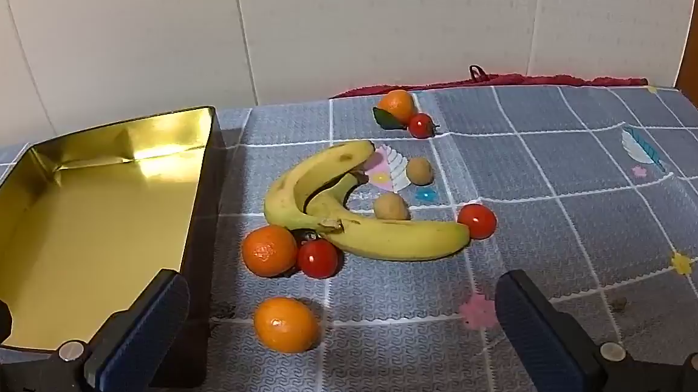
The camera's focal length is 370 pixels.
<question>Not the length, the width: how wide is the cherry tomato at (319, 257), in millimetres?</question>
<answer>31 mm.</answer>
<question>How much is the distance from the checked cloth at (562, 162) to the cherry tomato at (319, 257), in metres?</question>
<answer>0.27 m.</answer>
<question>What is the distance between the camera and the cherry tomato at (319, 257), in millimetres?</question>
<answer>257 mm.</answer>
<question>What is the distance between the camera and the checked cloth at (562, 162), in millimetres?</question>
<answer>348 mm.</answer>
